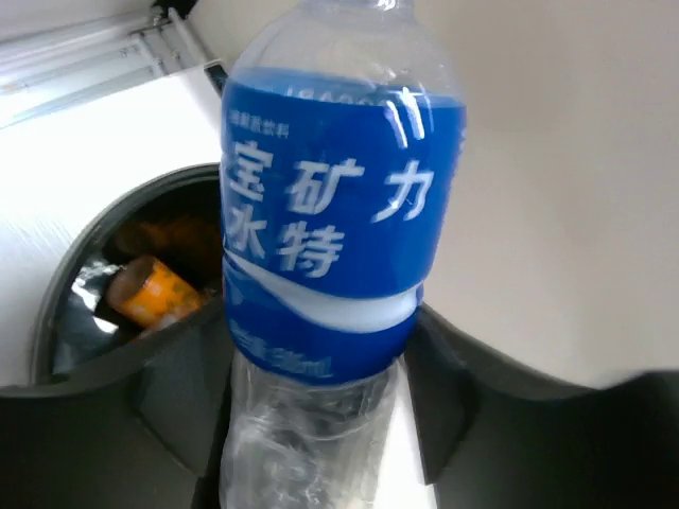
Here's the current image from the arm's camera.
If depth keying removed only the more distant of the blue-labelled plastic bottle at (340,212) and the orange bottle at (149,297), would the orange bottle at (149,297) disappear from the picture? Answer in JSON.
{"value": "yes"}
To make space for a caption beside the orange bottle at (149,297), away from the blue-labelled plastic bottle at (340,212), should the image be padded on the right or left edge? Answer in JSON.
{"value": "left"}
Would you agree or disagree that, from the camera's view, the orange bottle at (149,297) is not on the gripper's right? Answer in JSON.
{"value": "agree"}
